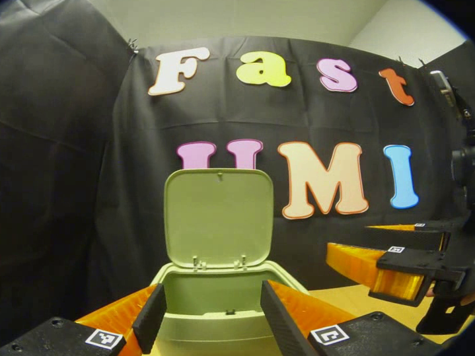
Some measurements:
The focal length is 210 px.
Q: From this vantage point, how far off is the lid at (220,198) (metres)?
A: About 0.363 metres
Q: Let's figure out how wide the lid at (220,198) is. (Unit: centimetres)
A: About 19.2 centimetres
